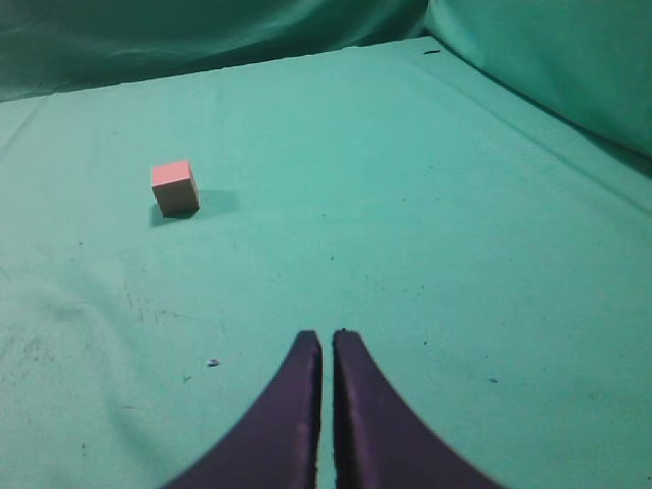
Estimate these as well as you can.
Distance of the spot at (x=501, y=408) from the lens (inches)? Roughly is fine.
10

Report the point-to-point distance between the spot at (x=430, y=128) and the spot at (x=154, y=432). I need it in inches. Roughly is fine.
14

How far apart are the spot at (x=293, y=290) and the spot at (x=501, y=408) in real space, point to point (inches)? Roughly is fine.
6

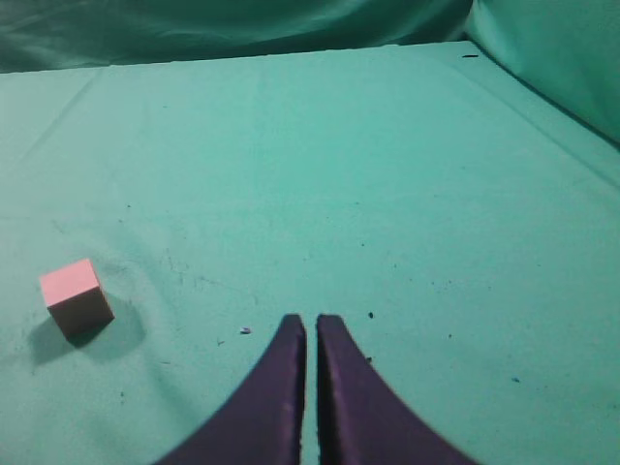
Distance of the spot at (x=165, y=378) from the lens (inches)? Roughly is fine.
10

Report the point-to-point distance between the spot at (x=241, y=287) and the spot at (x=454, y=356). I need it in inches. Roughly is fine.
5

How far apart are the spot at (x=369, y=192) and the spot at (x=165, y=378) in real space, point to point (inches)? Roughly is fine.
8

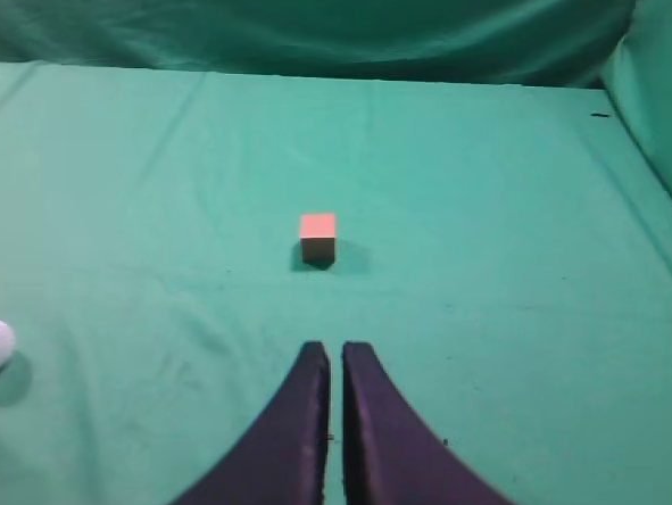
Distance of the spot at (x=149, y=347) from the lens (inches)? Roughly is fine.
17

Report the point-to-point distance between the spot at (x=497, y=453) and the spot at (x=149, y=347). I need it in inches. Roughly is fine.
10

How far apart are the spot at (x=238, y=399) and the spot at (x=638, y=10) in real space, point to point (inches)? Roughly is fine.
24

